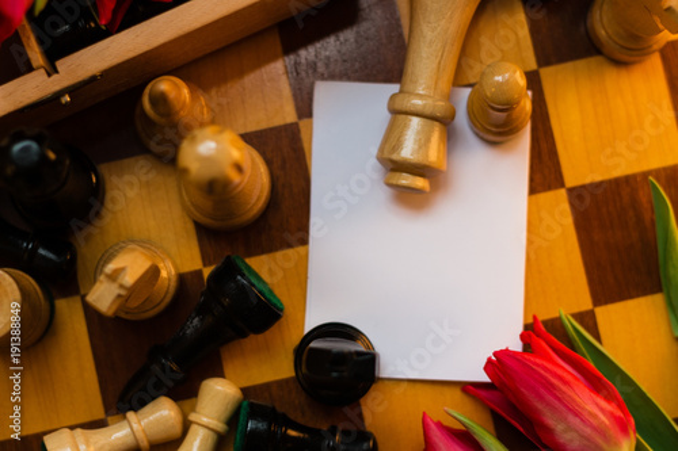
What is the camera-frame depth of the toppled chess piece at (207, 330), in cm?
33.6
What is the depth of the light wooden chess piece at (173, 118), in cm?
33.8
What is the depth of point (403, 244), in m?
0.361
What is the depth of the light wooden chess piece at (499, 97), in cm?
33.6
